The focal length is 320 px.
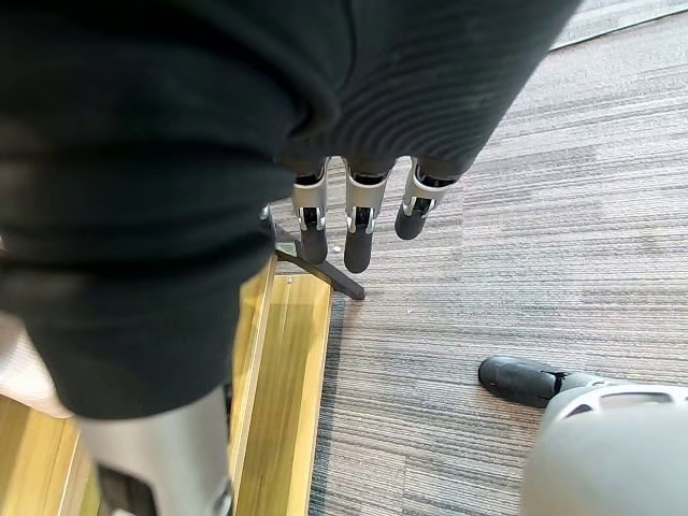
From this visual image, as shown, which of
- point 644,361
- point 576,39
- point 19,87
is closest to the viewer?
point 19,87

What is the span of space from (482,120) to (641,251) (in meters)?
0.56

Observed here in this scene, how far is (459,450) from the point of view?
487 mm

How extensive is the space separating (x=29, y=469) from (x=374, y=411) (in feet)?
1.47

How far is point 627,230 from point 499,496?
16.81 inches

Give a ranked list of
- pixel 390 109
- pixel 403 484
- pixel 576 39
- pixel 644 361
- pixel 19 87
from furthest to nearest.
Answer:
pixel 576 39, pixel 403 484, pixel 644 361, pixel 390 109, pixel 19 87

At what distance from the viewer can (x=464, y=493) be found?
469mm

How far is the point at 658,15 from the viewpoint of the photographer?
1.718 ft

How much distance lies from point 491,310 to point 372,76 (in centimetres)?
53.8

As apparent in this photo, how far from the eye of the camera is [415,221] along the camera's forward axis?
155mm

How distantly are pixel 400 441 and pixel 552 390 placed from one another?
239 mm

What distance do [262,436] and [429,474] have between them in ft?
0.87

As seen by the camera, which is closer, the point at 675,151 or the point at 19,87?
the point at 19,87

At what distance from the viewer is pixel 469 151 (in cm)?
8.1

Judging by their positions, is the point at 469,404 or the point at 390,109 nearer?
the point at 390,109

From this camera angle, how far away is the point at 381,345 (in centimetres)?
58.4

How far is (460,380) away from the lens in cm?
51.2

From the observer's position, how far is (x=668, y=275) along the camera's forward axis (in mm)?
433

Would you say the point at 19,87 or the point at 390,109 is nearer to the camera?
the point at 19,87

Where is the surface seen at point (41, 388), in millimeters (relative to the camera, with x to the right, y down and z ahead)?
(-205, 83, 222)

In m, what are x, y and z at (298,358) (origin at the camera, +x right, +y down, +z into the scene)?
(-0.060, 0.146, 0.533)

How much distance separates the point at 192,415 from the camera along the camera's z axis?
5.6 cm

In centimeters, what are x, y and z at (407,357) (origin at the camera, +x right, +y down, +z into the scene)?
(12.7, 15.1, 55.7)
